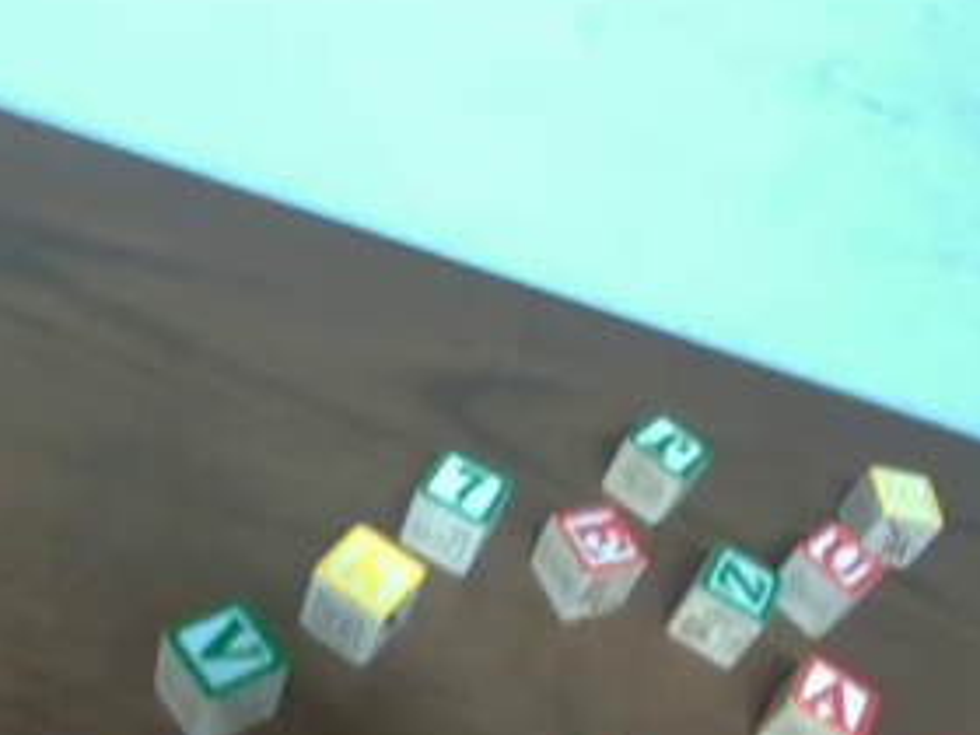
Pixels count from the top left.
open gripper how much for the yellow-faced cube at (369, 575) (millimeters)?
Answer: 35 millimeters
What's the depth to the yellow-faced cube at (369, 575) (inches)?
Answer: 15.5 inches
